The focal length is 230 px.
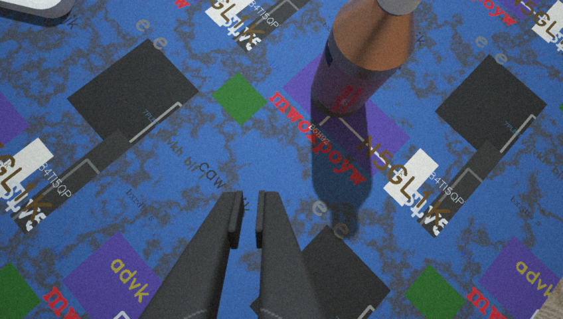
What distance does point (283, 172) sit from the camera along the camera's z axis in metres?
0.27

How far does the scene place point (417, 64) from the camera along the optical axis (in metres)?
0.30

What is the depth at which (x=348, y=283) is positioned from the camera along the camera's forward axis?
25.4 cm

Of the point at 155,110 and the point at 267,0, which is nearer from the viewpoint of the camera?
the point at 155,110

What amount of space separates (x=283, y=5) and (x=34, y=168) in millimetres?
363

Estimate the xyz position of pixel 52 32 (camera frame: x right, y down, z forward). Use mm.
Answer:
(-290, -161, 289)

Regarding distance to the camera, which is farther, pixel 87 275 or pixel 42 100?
pixel 42 100

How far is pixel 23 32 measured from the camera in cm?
28.7

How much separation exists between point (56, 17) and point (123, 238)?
11.60 inches

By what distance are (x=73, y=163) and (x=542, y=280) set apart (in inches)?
22.02

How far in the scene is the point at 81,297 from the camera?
0.24 m

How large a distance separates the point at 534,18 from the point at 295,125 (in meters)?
0.38

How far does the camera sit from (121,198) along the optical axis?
0.26 m

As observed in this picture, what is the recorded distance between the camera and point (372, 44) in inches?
6.67

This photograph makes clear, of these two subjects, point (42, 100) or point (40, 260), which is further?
point (42, 100)

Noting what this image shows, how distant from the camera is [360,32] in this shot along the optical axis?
0.17 metres

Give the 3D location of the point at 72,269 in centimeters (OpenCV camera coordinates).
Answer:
(-22.3, 11.7, 24.3)
